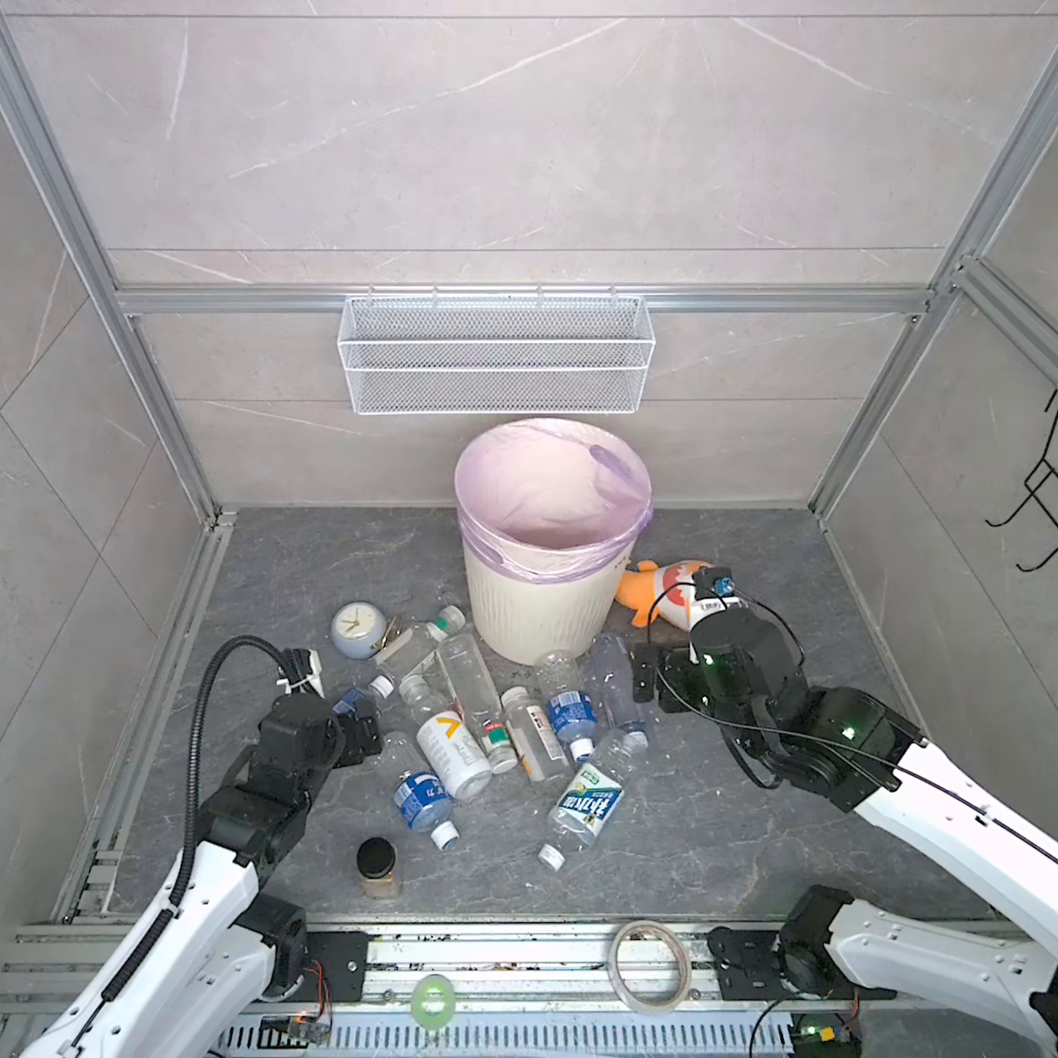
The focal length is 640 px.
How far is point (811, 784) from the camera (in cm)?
48.9
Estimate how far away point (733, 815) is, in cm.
87.2
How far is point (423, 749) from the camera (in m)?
0.886
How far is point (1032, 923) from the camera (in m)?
0.434
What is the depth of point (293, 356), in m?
1.017
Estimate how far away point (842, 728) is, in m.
0.487
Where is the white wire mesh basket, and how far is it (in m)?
(598, 367), 0.893 m
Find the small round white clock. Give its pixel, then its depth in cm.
(357, 625), 101.0 cm
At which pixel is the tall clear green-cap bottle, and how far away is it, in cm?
(461, 659), 101.0 cm
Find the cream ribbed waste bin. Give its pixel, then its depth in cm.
(518, 619), 90.9 cm
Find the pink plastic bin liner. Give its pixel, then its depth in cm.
(540, 502), 101.5 cm
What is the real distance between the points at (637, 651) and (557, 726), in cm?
28.3
